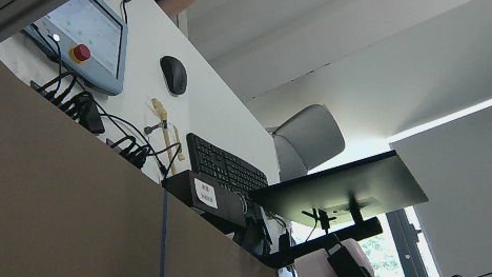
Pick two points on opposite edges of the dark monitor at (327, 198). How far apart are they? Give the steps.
True size ≈ 31.2 cm
Opposite edges: (277, 213), (411, 175)
Apparent size = √((411 − 277)² + (213 − 175)²) = 139 px
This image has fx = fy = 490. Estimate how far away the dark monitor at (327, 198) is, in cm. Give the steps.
Depth = focal length × true size / apparent size = 490 × 31.2 / 139 = 110.0 cm
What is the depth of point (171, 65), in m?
1.223
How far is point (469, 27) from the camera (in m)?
2.247
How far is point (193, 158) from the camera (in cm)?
116.3
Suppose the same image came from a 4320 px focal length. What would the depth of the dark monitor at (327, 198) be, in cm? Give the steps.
Depth = focal length × true size / apparent size = 4320 × 31.2 / 139 = 969.7 cm
